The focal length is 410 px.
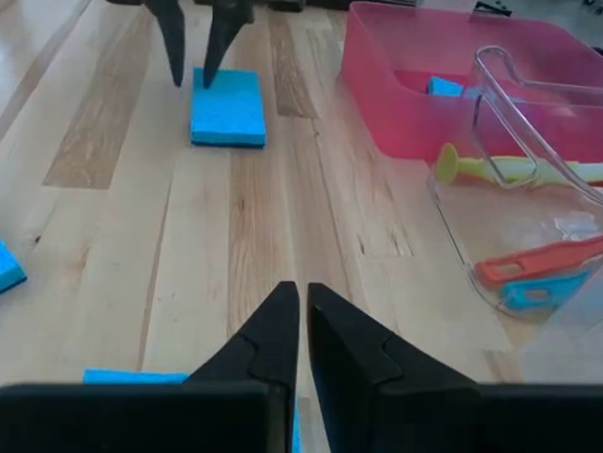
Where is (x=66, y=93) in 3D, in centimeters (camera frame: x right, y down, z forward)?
(-22.0, -12.5, 36.5)

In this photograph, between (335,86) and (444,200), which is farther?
(335,86)

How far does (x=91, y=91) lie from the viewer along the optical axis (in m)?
0.373

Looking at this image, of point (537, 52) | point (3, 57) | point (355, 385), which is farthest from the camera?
point (537, 52)

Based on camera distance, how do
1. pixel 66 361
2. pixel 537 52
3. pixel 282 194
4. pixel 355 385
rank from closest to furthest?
pixel 355 385, pixel 66 361, pixel 282 194, pixel 537 52

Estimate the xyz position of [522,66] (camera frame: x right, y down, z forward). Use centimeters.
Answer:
(27.3, -19.9, 53.8)

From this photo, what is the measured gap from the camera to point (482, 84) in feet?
0.930

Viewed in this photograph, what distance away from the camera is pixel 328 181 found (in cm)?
34.8

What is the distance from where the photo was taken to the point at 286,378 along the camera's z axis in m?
0.061

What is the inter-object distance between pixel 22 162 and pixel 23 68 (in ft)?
0.492

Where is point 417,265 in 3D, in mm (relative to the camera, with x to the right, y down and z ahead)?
(82, 28, 303)

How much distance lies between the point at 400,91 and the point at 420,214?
10.5 cm

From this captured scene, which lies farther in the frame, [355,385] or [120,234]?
[120,234]

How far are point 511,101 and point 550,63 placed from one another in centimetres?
35.2

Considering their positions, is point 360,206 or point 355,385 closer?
point 355,385

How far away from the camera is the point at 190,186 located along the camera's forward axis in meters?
0.312

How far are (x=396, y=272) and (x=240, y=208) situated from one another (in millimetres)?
121

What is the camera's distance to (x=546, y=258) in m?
0.305

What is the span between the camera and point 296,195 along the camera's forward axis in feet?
1.076

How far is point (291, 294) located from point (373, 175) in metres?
0.281

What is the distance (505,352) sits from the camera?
0.877ft

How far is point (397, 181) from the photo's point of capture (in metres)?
0.366

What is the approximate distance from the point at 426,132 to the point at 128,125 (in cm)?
26.0
